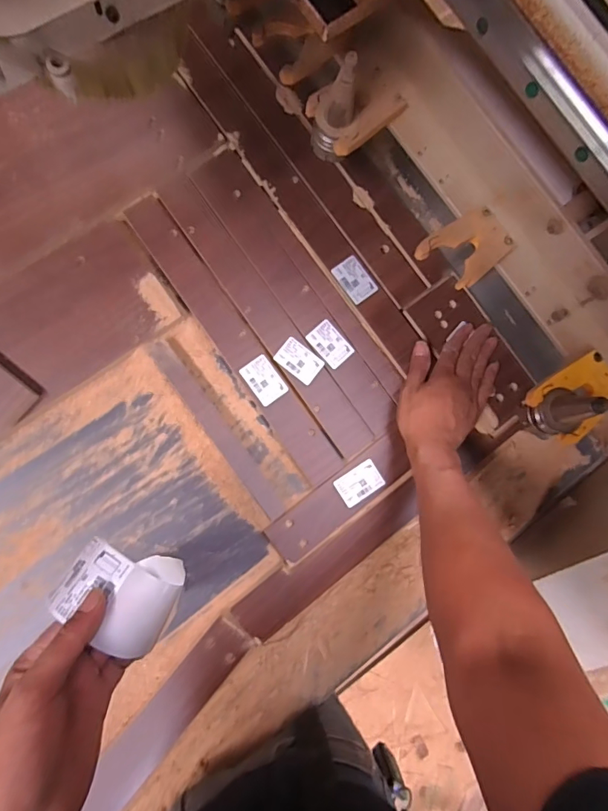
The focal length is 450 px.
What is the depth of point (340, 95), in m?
0.447
